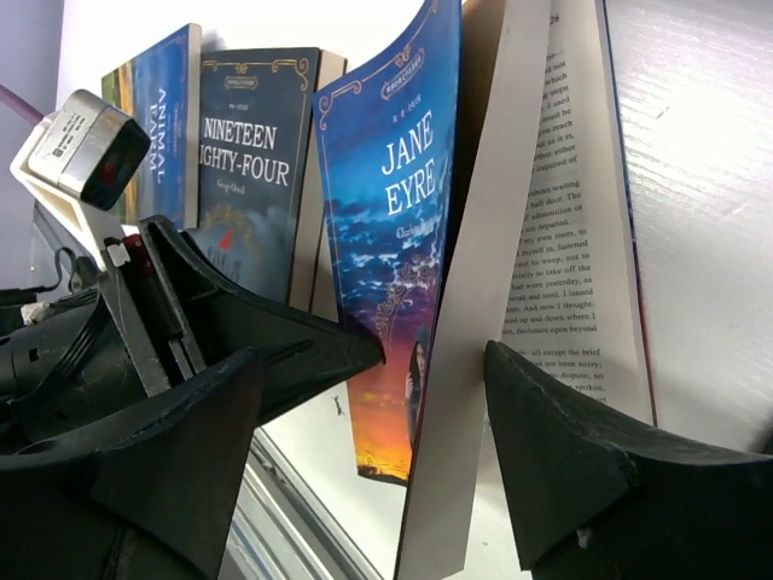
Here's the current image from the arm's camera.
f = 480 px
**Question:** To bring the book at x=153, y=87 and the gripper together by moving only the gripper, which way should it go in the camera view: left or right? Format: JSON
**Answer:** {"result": "left"}

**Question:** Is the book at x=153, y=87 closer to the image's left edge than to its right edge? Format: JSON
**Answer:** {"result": "yes"}

